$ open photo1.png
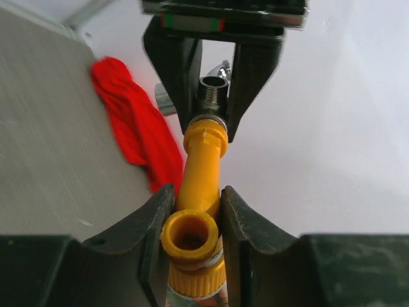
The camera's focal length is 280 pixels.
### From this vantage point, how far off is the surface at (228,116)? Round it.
approximately 0.18 m

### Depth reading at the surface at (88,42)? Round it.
approximately 0.78 m

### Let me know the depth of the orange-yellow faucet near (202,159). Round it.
approximately 0.15 m

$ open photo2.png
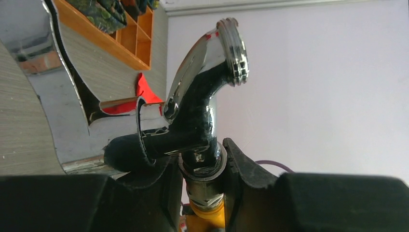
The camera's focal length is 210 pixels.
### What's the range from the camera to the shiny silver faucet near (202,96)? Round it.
approximately 0.09 m

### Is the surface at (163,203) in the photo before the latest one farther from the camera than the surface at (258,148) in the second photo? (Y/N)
N

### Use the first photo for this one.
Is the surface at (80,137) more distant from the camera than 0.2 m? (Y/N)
Y

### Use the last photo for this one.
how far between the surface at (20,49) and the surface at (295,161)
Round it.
approximately 0.84 m

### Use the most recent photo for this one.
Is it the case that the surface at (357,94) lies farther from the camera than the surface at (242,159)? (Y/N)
Y

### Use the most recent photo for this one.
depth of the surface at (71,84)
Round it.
approximately 0.09 m

